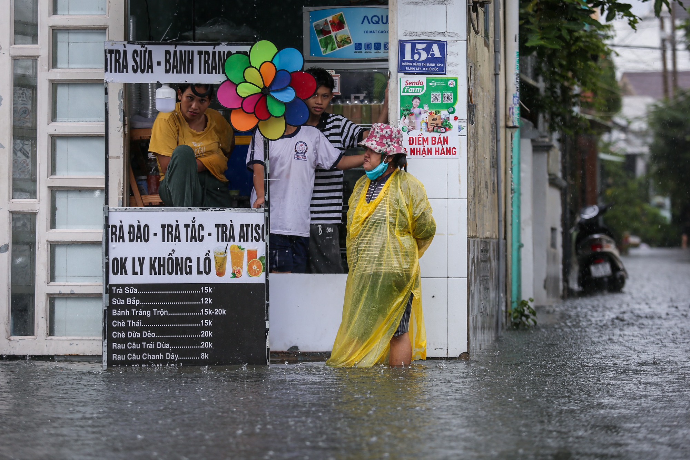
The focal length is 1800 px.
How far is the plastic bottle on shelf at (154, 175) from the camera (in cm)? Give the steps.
Edges: (151, 152), (151, 194)
Physical size ≈ 33.0 cm
Apparent size = 194 - 152 = 42 px
Distance from the camera = focal length * physical size / apparent size = 1800 * 33.0 / 42 = 1414.3 cm
